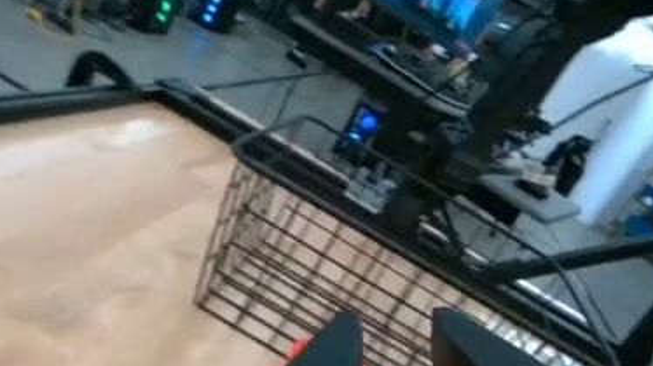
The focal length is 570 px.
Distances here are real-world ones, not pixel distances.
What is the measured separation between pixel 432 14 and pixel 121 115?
108.1 cm

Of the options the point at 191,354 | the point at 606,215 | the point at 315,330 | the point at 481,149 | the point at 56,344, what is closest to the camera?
the point at 56,344

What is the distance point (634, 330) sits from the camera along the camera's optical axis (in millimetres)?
729

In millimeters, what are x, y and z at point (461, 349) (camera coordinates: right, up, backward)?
(20, -25, -83)

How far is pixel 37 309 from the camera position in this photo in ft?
1.067

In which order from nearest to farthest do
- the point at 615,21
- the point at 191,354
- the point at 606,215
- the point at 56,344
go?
the point at 56,344, the point at 191,354, the point at 615,21, the point at 606,215

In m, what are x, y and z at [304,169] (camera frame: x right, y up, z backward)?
(-0.030, 0.017, -0.785)

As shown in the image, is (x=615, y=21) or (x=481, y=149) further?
(x=481, y=149)

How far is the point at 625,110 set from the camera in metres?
4.435

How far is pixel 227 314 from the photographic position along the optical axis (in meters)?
0.415

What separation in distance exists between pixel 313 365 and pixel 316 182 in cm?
68.6

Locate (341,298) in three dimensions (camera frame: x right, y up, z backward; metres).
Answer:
(0.014, -0.111, -0.531)

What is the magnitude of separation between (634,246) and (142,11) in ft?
15.991

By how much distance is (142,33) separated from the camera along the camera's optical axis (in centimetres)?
505.3

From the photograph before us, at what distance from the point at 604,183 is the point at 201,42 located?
3.729 meters

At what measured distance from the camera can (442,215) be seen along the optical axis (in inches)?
31.17

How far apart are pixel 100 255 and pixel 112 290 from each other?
39 mm

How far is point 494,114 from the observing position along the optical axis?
0.689m

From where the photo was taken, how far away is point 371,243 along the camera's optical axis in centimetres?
70.6

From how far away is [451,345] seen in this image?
3.41 inches

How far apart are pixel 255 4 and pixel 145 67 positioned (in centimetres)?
141.9

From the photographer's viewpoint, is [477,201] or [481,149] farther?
[477,201]

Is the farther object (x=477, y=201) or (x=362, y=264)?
(x=477, y=201)
